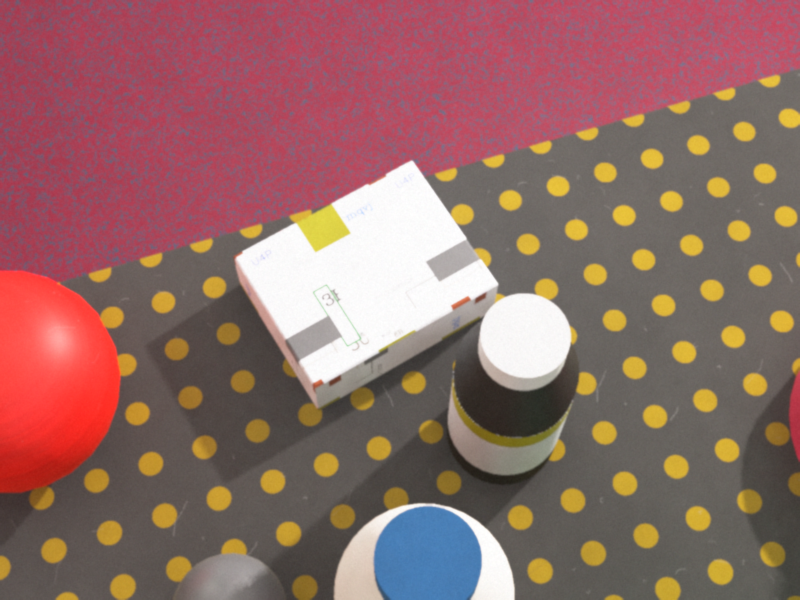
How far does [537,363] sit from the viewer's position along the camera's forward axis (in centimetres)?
44.5

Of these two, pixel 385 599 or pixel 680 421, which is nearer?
pixel 385 599

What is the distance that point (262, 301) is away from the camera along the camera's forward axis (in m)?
0.538

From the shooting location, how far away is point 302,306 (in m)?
0.537

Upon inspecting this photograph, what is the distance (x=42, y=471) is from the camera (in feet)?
1.618

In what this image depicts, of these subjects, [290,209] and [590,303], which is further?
[290,209]

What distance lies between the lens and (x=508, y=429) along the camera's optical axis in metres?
0.472

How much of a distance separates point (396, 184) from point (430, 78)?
88.3cm

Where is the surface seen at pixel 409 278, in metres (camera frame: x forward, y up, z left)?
(0.542, 0.009, -0.004)

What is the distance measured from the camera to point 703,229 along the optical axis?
1.915 ft

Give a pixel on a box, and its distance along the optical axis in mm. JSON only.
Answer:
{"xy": [365, 284], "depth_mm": 541}

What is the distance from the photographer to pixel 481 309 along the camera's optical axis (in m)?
0.557

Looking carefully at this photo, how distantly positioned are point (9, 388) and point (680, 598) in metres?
0.264

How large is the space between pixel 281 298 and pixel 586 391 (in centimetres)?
13.1

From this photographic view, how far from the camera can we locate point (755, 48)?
143.8 centimetres

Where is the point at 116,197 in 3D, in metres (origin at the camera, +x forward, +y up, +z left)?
(1.364, 0.104, 0.287)

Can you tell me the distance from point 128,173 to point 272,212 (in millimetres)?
155
